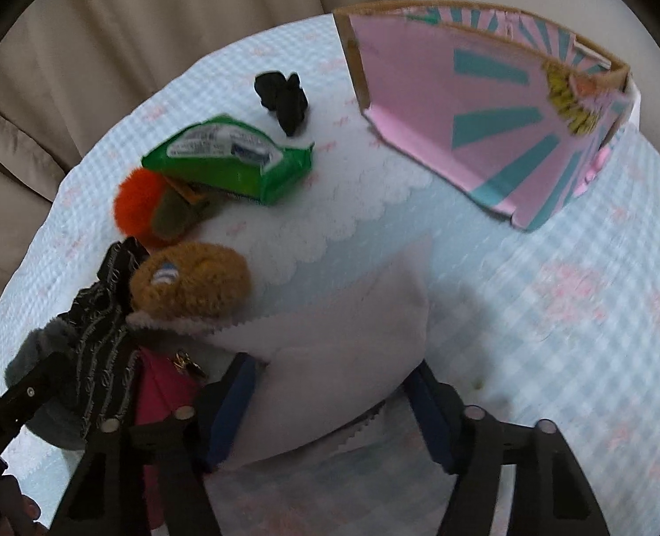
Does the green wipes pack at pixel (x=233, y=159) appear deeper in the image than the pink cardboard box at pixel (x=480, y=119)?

Yes

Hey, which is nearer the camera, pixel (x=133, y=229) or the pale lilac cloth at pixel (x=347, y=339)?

The pale lilac cloth at pixel (x=347, y=339)

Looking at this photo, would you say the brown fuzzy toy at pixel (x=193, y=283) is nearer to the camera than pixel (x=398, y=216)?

Yes

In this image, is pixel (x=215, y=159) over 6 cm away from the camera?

Yes

